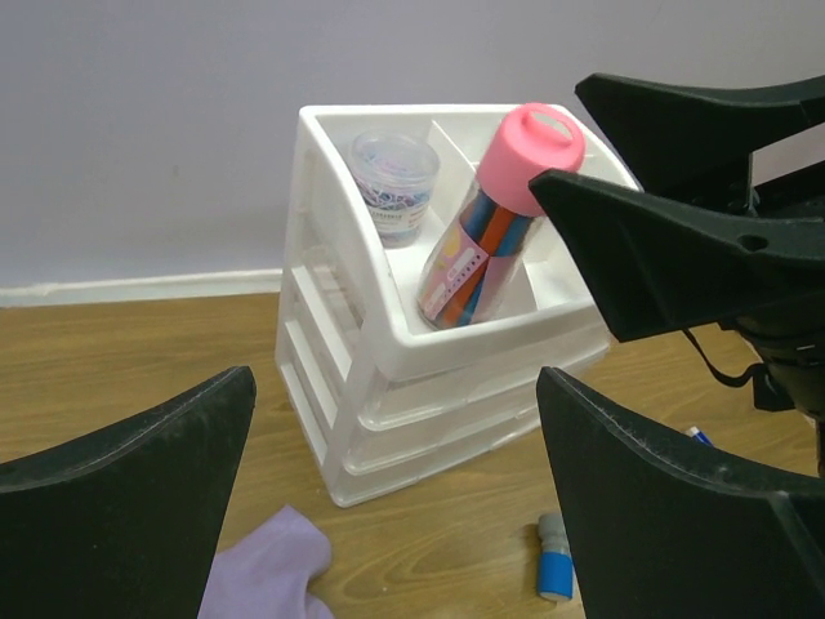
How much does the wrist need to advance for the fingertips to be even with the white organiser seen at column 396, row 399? 8.1 cm
